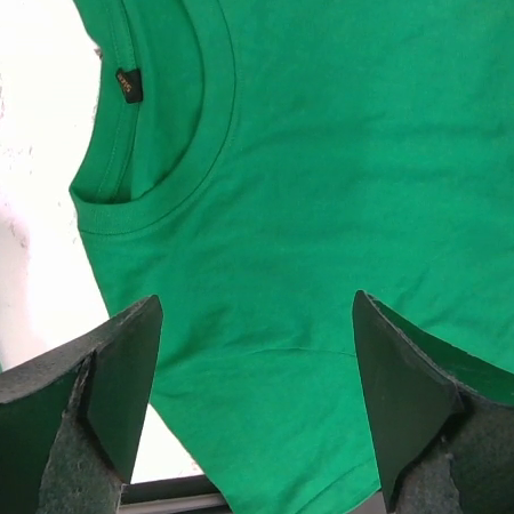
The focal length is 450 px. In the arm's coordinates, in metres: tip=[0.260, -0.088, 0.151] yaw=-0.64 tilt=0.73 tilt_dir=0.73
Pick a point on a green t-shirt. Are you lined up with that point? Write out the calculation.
Green t-shirt: pixel (399, 137)
Going straight down, the gripper lands at: (218, 242)
Gap right in the picture ≈ 0.119 m
Gap up in the picture ≈ 0.065 m
Picture right, in the arm's axes = (cos(yaw), sin(yaw)) = (cos(-0.64), sin(-0.64)) = (0.802, -0.597)
Picture up, in the arm's axes = (-sin(yaw), cos(yaw)) = (0.597, 0.802)
Move = gap right × picture right + gap up × picture up = 0.119 × (0.802, -0.597) + 0.065 × (0.597, 0.802) = (0.134, -0.019) m
Goal = tip + move = (0.260, -0.088) + (0.134, -0.019) = (0.394, -0.107) m
Length of the move = √(0.134² + (-0.019)²) = 0.135 m
Lined up (within 0.02 m)? 0.135 ≥ 0.02, so no
